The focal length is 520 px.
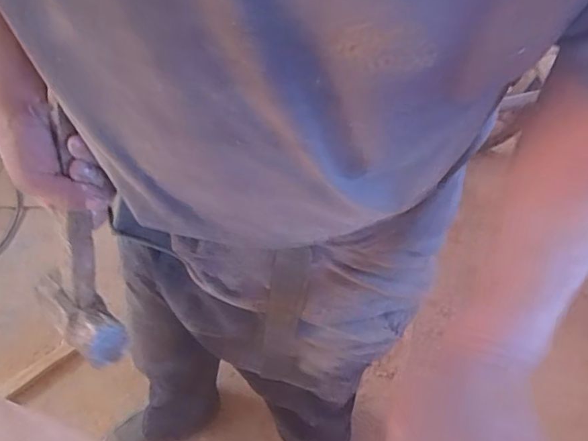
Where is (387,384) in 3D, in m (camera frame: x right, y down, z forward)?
(0.210, 0.378, 1.272)

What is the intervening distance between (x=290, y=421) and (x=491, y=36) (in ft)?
3.024

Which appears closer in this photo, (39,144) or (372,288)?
(39,144)

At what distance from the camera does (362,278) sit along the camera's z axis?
0.489m

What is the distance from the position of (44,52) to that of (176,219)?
144 mm

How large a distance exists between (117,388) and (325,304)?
3.023 feet

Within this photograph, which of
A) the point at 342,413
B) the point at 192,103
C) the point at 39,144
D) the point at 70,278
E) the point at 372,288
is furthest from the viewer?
the point at 342,413

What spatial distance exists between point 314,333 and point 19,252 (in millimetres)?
1136

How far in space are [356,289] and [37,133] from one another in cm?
30.9

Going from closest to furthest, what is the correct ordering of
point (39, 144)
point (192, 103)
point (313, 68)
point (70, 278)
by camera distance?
1. point (313, 68)
2. point (192, 103)
3. point (39, 144)
4. point (70, 278)

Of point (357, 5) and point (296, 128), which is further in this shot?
point (296, 128)

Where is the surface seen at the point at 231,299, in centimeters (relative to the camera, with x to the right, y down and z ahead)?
(-6.3, 7.5, 51.0)

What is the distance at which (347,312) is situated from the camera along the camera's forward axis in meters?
0.522

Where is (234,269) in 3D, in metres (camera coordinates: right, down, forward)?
(-0.055, 0.043, 0.469)

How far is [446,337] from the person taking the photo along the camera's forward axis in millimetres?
393

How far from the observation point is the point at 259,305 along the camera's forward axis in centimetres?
51.7

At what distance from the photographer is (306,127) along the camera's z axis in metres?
0.294

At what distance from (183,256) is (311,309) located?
134 mm

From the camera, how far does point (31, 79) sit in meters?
0.386

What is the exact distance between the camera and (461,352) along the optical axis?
1.259 ft

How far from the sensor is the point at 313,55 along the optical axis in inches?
9.75

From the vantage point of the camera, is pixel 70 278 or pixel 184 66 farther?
pixel 70 278

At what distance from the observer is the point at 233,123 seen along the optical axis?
11.82 inches
